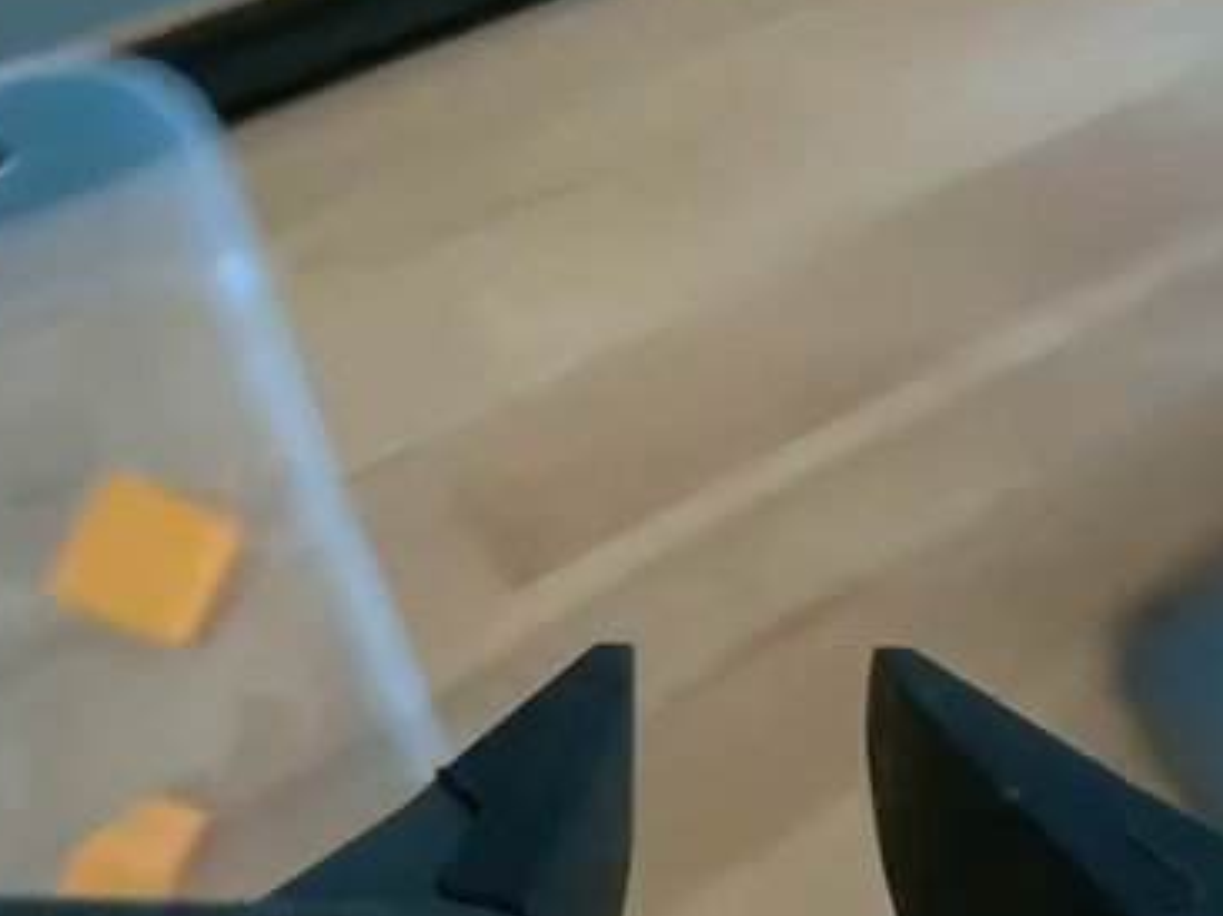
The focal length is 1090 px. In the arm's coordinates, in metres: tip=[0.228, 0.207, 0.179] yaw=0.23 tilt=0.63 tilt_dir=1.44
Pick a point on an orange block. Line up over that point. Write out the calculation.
Orange block: pixel (152, 546)
Spot straight below the gripper: (521, 749)
Gap right in the picture: about -0.091 m
Gap up in the picture: about 0.046 m
Picture right, in the arm's axes = (cos(yaw), sin(yaw)) = (cos(0.23), sin(0.23)) = (0.974, 0.228)
Picture up, in the arm's axes = (-sin(yaw), cos(yaw)) = (-0.228, 0.974)
Move = gap right * picture right + gap up * picture up = -0.091 * (0.974, 0.228) + 0.046 * (-0.228, 0.974) = (-0.099, 0.024) m
Target = tip + move = (0.228, 0.207) + (-0.099, 0.024) = (0.129, 0.231) m
Distance to move = sqrt((-0.099)^2 + 0.024^2) = 0.102 m
Lined up to begin with (within 0.02 m)? 0.102 >= 0.02, so no
